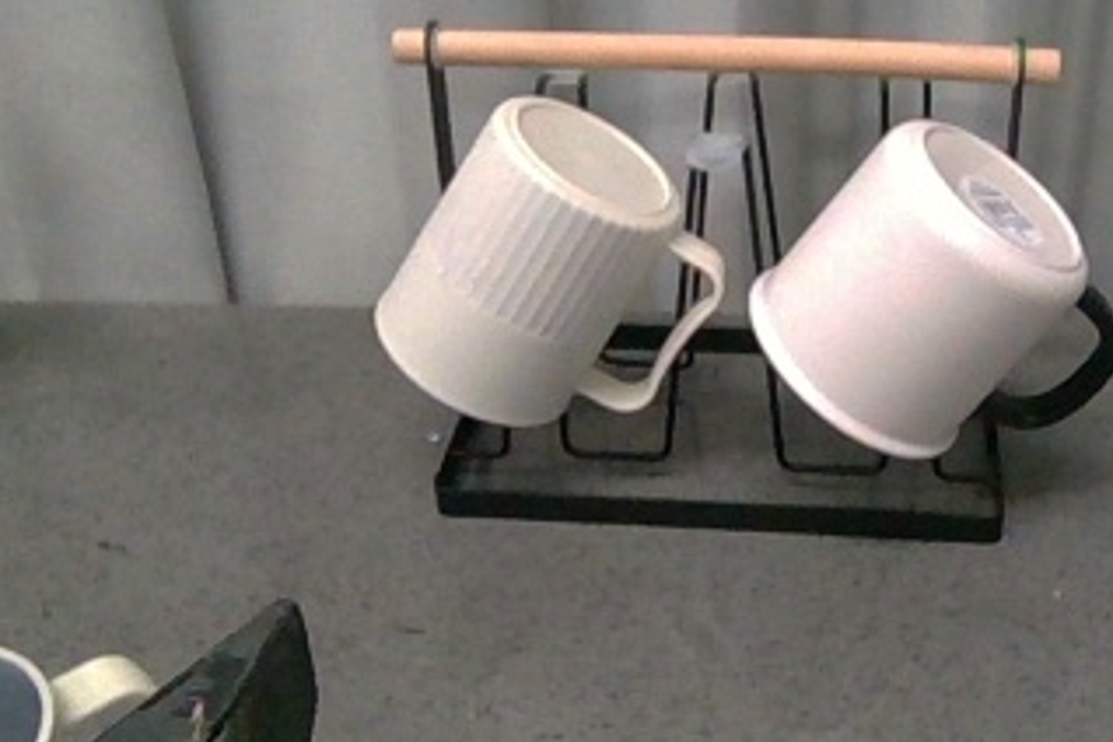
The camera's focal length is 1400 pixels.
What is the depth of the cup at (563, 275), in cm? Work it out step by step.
Physical size ≈ 11.6 cm
Edges: (474, 418), (643, 148)
Size in pixels = √((643 − 474)² + (418 − 148)²) = 319 px
Depth = focal length × physical size ÷ size in pixels = 1400 × 11.6 ÷ 319 = 50.9 cm
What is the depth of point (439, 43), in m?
0.517
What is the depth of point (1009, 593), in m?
0.517
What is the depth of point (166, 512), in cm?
55.8
